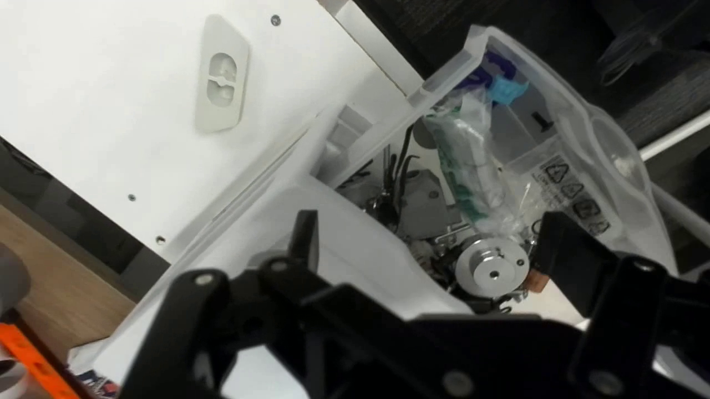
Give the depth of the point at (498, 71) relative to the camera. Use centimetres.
19.8 centimetres
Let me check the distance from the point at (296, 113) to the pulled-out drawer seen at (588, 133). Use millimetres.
229 millimetres
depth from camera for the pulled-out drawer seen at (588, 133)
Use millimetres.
176 millimetres
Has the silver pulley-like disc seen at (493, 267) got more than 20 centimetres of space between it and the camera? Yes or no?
yes
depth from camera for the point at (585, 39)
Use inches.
39.1 inches
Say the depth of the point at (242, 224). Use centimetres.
19.4 centimetres
